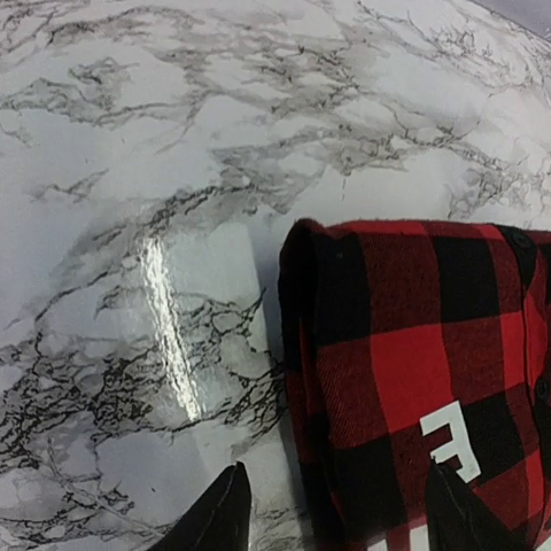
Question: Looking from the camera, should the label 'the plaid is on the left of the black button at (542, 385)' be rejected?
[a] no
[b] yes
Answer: a

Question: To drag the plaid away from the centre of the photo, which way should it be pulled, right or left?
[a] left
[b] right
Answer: b

